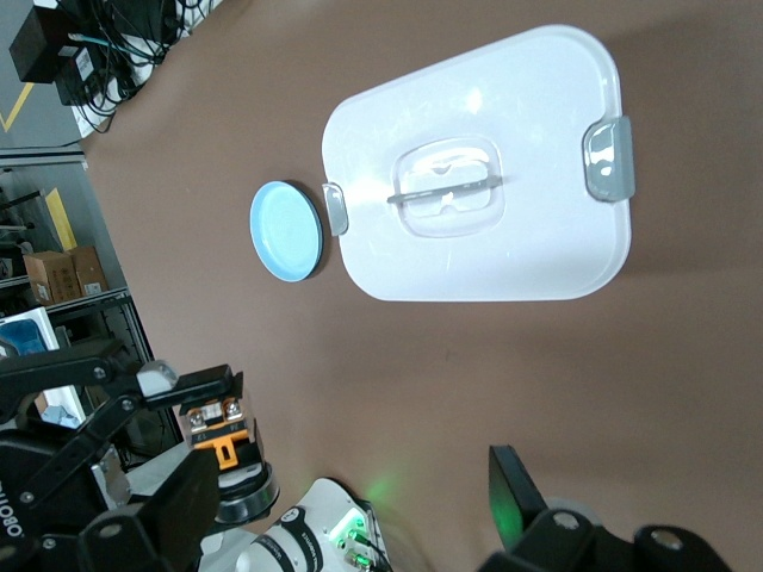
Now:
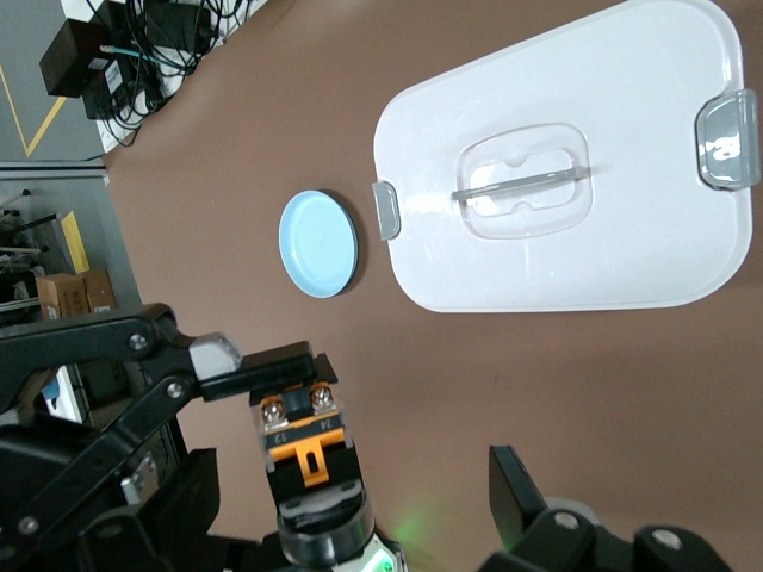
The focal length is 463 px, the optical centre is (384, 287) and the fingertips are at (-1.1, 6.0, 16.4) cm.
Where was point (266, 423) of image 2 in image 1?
[192, 426]
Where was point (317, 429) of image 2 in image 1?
[227, 430]
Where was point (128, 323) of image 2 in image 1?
[91, 361]
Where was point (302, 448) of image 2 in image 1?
[218, 443]
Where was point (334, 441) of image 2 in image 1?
[241, 438]
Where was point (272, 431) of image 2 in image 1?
[195, 432]
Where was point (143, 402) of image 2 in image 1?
[104, 413]
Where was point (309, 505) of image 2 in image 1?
[224, 482]
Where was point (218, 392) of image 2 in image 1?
[159, 405]
